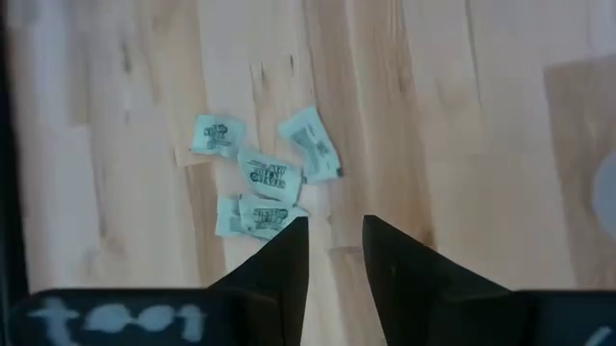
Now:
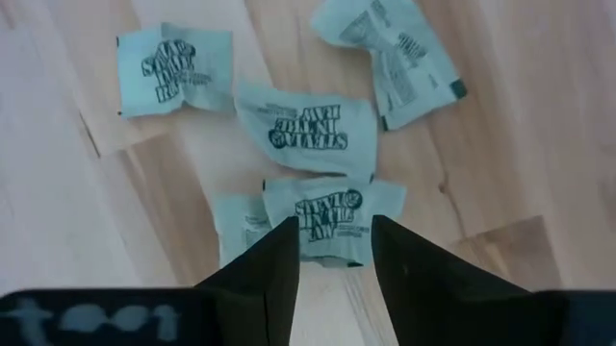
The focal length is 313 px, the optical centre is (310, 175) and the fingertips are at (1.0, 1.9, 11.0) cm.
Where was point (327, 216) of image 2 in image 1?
[268, 218]
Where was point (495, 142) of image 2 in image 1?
[356, 202]
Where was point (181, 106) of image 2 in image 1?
[215, 153]
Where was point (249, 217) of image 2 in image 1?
[233, 210]
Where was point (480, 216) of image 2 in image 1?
[345, 237]
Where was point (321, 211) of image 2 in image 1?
[266, 215]
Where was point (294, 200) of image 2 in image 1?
[254, 207]
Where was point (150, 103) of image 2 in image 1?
[203, 148]
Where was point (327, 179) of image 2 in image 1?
[272, 201]
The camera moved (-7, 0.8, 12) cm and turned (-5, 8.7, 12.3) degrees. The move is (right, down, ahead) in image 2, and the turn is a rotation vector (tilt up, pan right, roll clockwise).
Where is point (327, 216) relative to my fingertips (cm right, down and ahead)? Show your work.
In image 1: (268, 218)
Lens distortion: small
Without the rotation = (268, 218) rotated by (5, -8.7, -12.3) degrees = (227, 205)
Shift in x = 227 - 327 = -100 px
Pixels from centre = 227 - 310 = -83 px
Depth = (focal length · move right - pixels from centre · move ahead) / shift = (313 · (-7) - (-83) · 12) / (-100) = (-2191 - (-996)) / (-100) = -1195 / (-100) = 11.9 cm
Right of the camera = (x - centre x) · depth / focal length = (327 - 310) · 11.9 / 313 = 0.6 cm
Down from the camera = (y - centre y) · depth / focal length = (216 - 175) · 11.9 / 313 = 1.6 cm
From the fingertips = (right, down, depth) - fingertips = (0.6, 1.6, 11.9) - (1.0, 1.9, 11.0) = (-0.4, -0.3, 0.9) cm
If I closed now, would that point be between the fingertips? maybe
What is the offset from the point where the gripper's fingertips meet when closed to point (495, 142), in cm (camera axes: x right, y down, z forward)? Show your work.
In image 1: (356, 202)
Lens distortion: small
Without the rotation = (356, 202) rotated by (5, -8.7, -12.3) degrees = (310, 169)
Shift in x = 310 - 495 = -185 px
Pixels from centre = 310 - 310 = 0 px
Depth = (focal length · move right - pixels from centre · move ahead) / shift = (313 · (-7) - 0 · 12) / (-185) = (-2191 - 0) / (-185) = -2191 / (-185) = 11.8 cm
Right of the camera = (x - centre x) · depth / focal length = (495 - 310) · 11.8 / 313 = 7.0 cm
Down from the camera = (y - centre y) · depth / focal length = (142 - 175) · 11.8 / 313 = -1.2 cm
From the fingertips = (right, down, depth) - fingertips = (7.0, -1.2, 11.8) - (1.0, 1.9, 11.0) = (6.0, -3.1, 0.8) cm
If I closed now, would that point be between the fingertips? no
